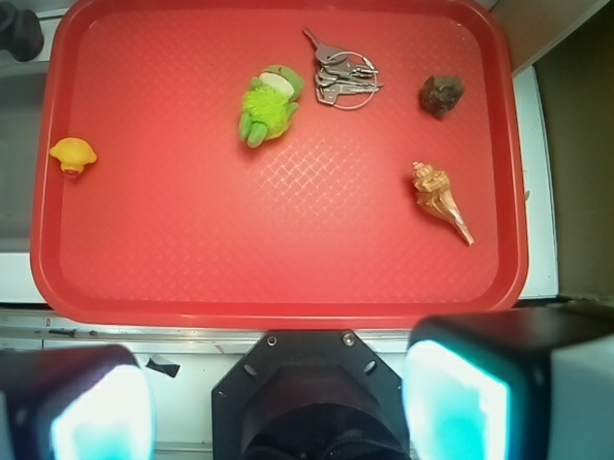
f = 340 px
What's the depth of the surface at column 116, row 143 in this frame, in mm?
Somewhere near 278 millimeters.
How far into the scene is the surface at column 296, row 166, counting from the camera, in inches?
The camera is 11.4 inches from the surface at column 296, row 166.
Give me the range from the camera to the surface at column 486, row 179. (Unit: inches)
12.0 inches.
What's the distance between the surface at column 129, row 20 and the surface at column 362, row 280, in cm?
It's about 31.5 centimeters.
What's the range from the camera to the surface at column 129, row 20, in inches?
The camera is 11.4 inches from the surface at column 129, row 20.
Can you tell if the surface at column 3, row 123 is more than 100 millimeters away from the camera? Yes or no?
yes
